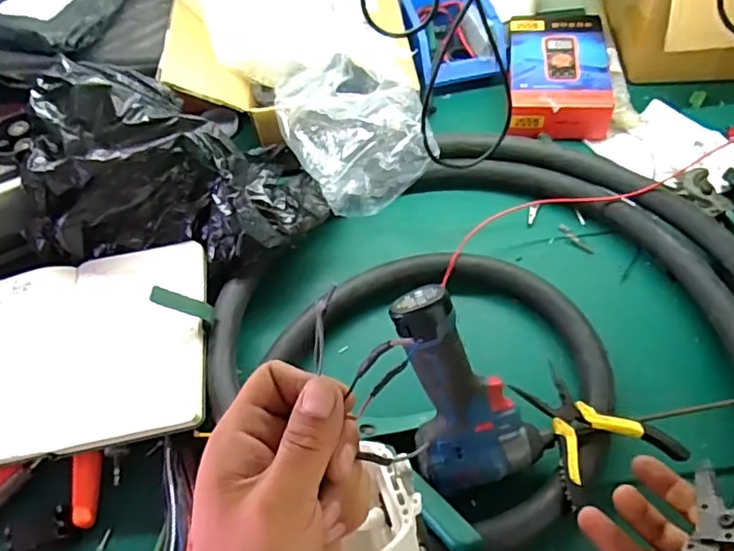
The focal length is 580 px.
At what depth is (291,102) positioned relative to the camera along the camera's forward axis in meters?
0.682

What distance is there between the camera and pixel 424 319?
18.62 inches

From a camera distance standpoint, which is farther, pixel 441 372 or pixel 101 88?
pixel 101 88

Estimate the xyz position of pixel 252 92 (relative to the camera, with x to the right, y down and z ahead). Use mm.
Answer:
(-145, -230, 730)

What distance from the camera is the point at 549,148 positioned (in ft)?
2.305

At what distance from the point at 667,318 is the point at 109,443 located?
23.61 inches

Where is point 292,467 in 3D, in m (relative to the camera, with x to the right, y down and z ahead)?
(-0.029, 0.076, 0.229)

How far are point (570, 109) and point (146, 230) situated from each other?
0.536 meters

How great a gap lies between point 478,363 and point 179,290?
33.9cm

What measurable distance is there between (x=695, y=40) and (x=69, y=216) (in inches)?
29.96

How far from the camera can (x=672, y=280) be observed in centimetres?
65.3

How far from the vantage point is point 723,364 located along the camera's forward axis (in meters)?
0.589

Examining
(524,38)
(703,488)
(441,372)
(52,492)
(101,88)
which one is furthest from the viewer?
(524,38)

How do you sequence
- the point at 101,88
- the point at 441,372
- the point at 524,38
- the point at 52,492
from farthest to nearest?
the point at 524,38
the point at 101,88
the point at 52,492
the point at 441,372

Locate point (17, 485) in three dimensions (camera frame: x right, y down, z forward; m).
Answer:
(-0.336, 0.202, 0.558)

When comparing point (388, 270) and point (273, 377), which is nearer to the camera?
point (273, 377)

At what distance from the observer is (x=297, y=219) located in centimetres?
65.6

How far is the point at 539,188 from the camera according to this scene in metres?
0.723

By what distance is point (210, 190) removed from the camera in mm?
621

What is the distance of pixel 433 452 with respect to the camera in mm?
505

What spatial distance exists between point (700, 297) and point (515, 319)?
0.629 ft

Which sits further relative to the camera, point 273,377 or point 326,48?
point 326,48

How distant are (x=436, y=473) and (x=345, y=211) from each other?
29.5cm
